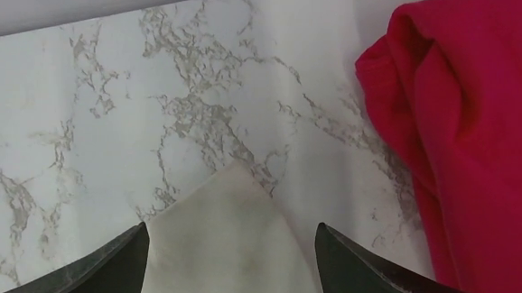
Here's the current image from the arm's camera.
Where does the cloth located at column 442, row 78 sit laterally compared with the fingertips?
A) right: 7.3 centimetres B) left: 7.3 centimetres
A
Teleop check — nudging the hand 6 centimetres forward, would it still be short of the cloth located at column 442, row 78?
A) Yes B) No
B
